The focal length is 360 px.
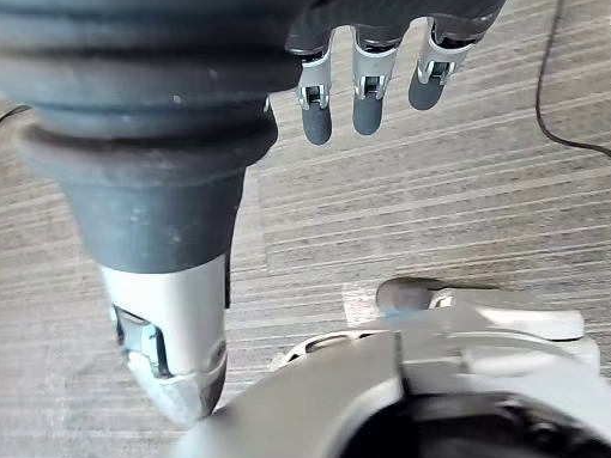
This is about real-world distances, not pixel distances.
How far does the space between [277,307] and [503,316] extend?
497 mm

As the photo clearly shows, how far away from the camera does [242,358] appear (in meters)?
0.619

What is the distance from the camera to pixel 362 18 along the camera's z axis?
0.304 feet

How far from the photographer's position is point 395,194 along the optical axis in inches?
23.76

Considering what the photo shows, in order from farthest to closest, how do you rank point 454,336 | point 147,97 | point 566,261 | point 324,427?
point 566,261
point 454,336
point 324,427
point 147,97

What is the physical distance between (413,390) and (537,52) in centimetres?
68.6

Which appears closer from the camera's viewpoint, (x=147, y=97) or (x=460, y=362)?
(x=147, y=97)

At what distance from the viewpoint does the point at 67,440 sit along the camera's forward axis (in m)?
0.667

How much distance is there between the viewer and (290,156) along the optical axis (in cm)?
66.1

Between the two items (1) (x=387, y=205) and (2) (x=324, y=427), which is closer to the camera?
(2) (x=324, y=427)

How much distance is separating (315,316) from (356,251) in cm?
12.7

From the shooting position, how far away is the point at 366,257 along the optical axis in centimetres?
59.7

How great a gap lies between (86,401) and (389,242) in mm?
642

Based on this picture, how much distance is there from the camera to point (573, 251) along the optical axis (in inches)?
21.16

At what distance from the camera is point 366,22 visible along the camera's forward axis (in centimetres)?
9.4

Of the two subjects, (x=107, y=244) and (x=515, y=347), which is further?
(x=515, y=347)

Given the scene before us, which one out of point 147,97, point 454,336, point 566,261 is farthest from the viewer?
point 566,261

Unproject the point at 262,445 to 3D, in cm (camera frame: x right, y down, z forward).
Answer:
(-0.8, 4.0, 6.6)

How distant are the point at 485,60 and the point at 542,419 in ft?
2.170

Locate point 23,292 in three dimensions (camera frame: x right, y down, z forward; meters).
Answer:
(-0.601, 0.135, 0.749)

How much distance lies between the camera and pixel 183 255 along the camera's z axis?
54 millimetres

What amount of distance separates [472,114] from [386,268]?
0.931ft

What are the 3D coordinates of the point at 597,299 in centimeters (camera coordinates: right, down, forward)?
(41.1, 10.0, 52.0)
